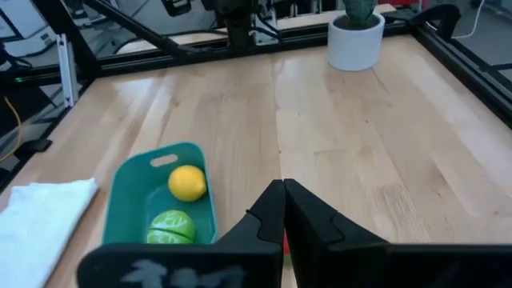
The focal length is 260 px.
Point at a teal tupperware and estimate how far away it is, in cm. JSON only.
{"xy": [141, 199], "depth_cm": 32.3}
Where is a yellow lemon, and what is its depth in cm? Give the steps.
Position in the image: (187, 179)
Endpoints: (168, 183), (206, 183)
Apparent size = 206 − 168 = 38 px
True size ≈ 4.5 cm
Depth = focal length × true size / apparent size = 260 × 4.5 / 38 = 30.8 cm
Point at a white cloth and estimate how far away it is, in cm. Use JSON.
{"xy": [40, 217], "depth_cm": 33.0}
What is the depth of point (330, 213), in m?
0.072
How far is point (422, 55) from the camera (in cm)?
47.8
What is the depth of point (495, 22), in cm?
213.6
